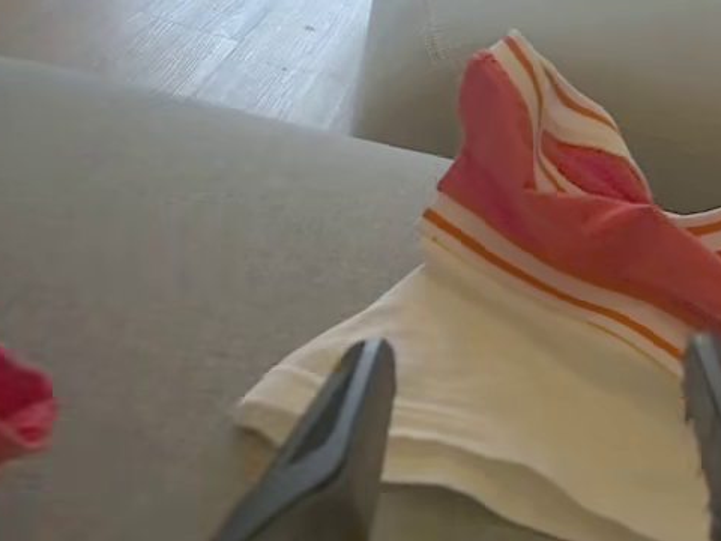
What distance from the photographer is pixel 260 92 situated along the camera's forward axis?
106.1cm

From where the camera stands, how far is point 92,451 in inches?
7.85

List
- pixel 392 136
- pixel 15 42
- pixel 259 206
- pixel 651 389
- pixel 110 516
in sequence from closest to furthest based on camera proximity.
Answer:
pixel 110 516
pixel 651 389
pixel 259 206
pixel 392 136
pixel 15 42

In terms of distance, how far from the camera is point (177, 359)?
225 mm

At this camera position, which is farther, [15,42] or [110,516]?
[15,42]

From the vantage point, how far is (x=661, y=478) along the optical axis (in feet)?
0.681

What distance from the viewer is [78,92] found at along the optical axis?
336mm

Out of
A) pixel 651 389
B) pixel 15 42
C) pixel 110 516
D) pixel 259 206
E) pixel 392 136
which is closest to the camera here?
pixel 110 516

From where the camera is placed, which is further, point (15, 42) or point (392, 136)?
point (15, 42)

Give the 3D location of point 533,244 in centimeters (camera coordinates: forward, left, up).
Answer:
(25.2, -5.9, 0.9)

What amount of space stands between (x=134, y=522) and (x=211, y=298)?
0.257ft

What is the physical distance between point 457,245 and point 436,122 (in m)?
0.299

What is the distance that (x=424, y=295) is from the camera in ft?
0.848

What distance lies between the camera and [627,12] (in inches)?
25.36

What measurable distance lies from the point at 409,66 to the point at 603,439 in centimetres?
40.0

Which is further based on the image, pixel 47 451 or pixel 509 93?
pixel 509 93

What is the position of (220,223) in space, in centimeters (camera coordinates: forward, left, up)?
(27.7, 4.8, 1.7)

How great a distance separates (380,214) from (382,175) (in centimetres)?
3.0

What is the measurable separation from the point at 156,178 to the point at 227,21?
982mm

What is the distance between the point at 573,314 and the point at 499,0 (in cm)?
42.8

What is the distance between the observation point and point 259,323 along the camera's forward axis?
0.241 metres

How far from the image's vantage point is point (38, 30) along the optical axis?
1066 millimetres

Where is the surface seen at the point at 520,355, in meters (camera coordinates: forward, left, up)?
(0.241, -0.052, -0.028)
